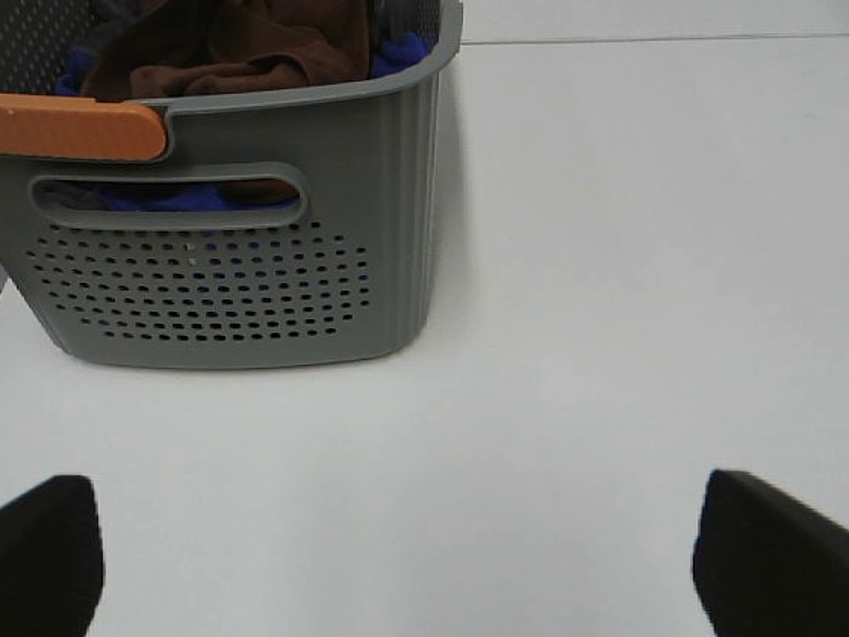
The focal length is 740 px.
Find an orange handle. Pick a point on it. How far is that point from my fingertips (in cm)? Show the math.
Where the fingertips would meet: pixel (399, 526), depth ≈ 12.1 cm
Orange handle: pixel (38, 123), depth ≈ 29.4 cm
Ahead = object depth - fingertip depth = 29.4 - 12.1 = 17.3 cm
Right of the fingertips ≈ -14.1 cm
Down from the fingertips ≈ -11.2 cm
Distance = √(ahead² + right² + down²) = √(17.3² + (-14.1)² + (-11.2)²) = 25.0 cm
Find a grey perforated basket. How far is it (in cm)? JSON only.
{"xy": [244, 288], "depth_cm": 39.3}
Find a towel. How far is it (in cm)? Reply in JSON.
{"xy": [229, 53], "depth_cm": 46.4}
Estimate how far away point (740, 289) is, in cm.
48.9
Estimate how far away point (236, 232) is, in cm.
35.4
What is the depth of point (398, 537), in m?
0.383
